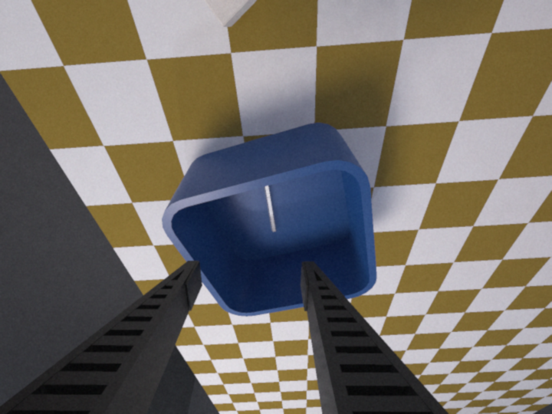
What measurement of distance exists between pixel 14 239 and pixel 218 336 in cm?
128.1

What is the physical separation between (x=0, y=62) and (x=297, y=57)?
20.2 cm

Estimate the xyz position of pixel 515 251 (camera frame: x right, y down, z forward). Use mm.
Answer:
(281, 52, 290)

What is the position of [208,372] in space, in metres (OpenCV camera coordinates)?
(-0.130, 0.317, 0.475)

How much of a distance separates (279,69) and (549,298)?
0.479 meters

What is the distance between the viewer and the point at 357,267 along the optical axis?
0.232 m

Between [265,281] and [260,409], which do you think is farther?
[260,409]

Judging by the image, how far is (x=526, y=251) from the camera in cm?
29.0

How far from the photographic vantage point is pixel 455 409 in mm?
646

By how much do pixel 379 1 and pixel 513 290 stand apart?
0.397 metres

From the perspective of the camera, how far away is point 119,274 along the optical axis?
1254 mm

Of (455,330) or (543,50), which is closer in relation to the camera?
(543,50)

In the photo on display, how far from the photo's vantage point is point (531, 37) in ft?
0.544

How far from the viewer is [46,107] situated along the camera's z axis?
0.186 m

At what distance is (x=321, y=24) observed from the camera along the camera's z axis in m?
0.159

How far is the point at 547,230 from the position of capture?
0.889 feet
